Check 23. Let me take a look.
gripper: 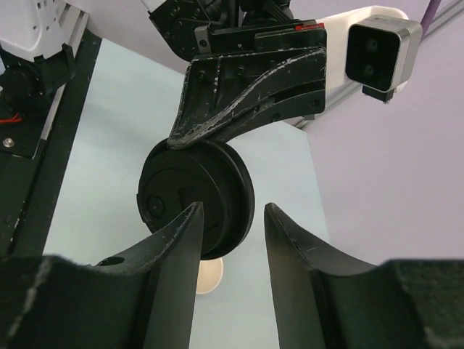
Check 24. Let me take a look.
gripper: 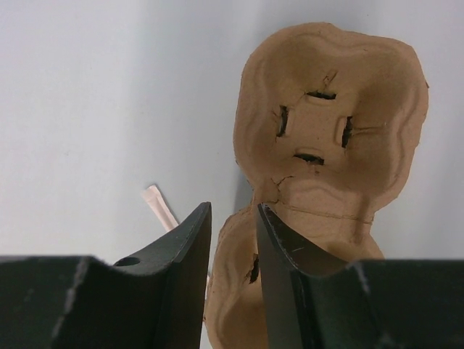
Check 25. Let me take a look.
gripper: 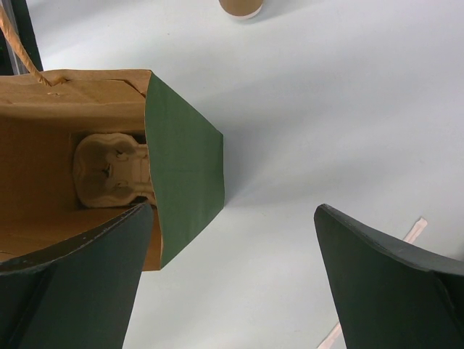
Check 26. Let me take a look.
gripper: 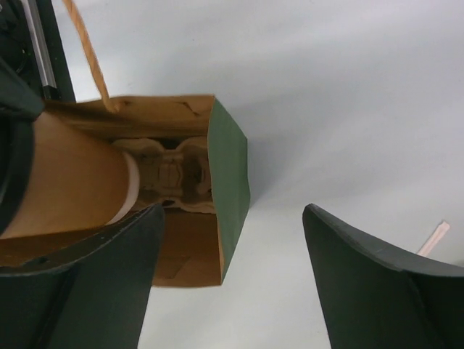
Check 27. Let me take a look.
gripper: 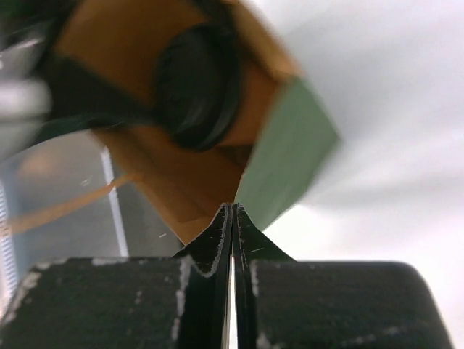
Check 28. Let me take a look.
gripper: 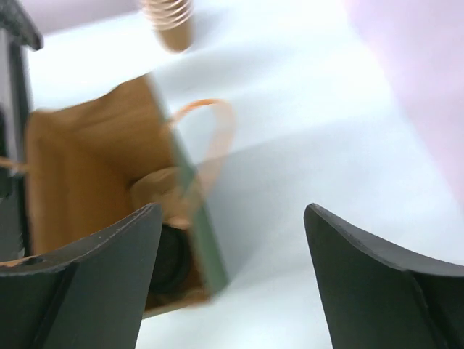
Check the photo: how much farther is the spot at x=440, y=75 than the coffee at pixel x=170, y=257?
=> 9.3cm
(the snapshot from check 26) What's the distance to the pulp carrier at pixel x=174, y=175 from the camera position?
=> 42.6cm
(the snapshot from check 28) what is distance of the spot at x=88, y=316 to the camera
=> 7.7cm
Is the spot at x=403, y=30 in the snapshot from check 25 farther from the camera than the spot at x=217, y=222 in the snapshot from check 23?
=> yes
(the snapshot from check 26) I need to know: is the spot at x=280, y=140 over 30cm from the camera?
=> yes
